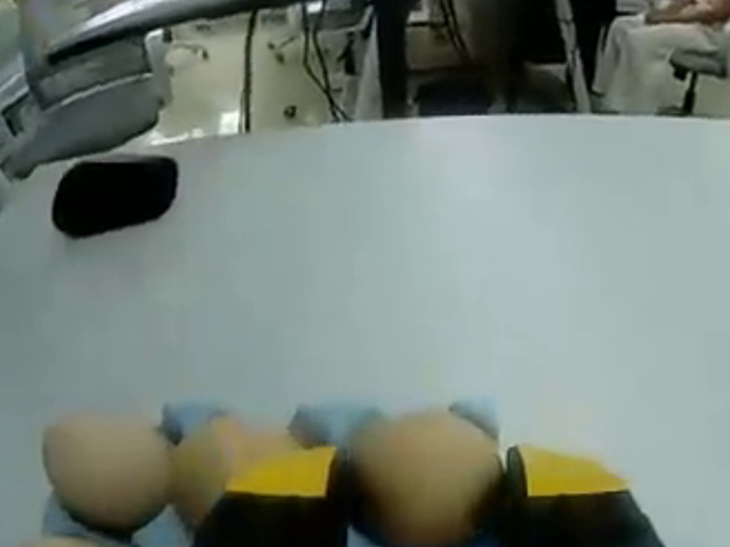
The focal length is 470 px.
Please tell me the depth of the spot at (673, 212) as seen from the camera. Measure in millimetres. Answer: Close to 247mm.
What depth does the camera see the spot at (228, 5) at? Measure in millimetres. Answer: 322mm from the camera.
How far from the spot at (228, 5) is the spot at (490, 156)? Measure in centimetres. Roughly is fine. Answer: Somewhere around 24cm.
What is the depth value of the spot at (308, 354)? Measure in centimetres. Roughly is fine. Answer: 20cm or so.
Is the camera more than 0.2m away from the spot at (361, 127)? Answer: yes
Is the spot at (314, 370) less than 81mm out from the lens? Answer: no
